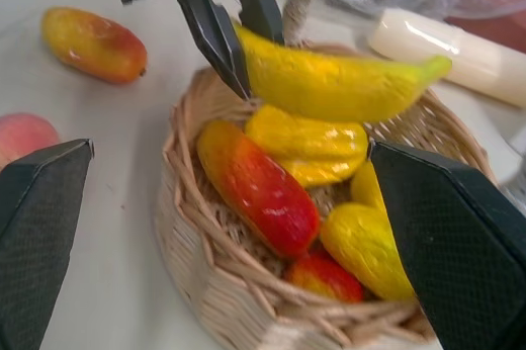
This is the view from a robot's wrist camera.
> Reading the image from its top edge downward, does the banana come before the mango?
Yes.
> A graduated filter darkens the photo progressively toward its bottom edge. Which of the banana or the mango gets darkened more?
The mango.
